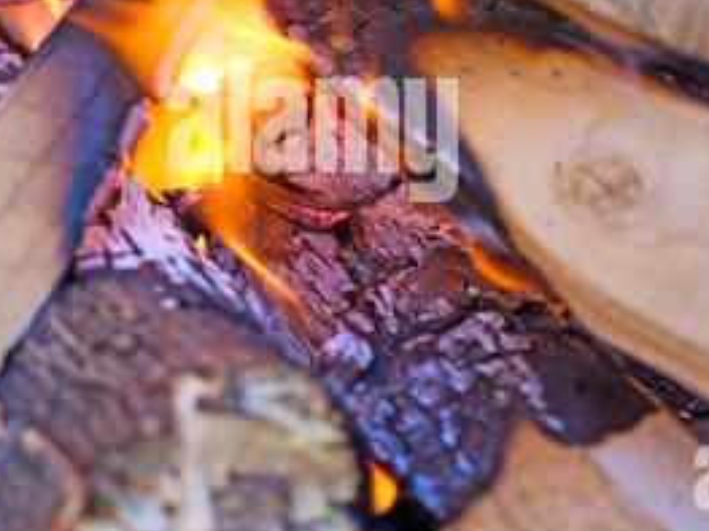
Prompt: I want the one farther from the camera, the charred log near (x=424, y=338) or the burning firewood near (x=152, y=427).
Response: the charred log

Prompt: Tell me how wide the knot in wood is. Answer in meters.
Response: approximately 0.020 meters

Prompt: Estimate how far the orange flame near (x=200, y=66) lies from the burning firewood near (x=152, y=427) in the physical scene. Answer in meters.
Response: approximately 0.154 meters

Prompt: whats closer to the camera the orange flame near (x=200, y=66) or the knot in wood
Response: the knot in wood

